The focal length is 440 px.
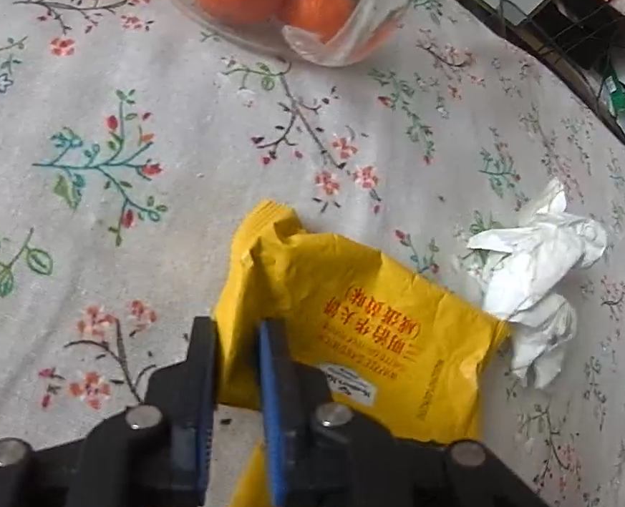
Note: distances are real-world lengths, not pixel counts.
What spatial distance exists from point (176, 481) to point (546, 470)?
21.3 centimetres

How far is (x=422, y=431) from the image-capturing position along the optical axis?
14.2cm

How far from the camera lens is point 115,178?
0.425 ft

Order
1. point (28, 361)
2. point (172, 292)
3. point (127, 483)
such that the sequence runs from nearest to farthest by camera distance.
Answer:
point (127, 483) < point (28, 361) < point (172, 292)

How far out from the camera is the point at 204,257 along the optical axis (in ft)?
0.448

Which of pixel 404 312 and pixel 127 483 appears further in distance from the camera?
pixel 404 312

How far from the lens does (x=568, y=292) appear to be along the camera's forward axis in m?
0.242

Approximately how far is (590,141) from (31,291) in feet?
1.391

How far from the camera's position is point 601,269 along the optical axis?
0.903ft

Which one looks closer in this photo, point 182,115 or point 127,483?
point 127,483

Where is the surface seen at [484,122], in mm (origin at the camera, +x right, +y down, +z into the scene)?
(107, -76, 245)

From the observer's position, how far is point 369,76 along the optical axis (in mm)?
200

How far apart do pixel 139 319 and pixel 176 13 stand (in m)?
0.130

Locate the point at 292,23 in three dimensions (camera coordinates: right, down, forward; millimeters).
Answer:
(-5, -86, 149)

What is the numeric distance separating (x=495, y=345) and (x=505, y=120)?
0.544 feet

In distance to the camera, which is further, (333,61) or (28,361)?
(333,61)

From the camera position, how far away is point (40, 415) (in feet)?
0.325

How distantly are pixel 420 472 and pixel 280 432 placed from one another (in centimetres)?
2.7

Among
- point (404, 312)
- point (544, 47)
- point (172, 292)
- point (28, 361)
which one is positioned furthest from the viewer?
point (544, 47)

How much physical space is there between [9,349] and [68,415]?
2.5 centimetres

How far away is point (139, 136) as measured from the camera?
5.42 inches

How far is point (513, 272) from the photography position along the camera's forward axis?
0.169 m

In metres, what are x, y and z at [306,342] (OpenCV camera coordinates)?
(-0.002, 0.028, 0.138)
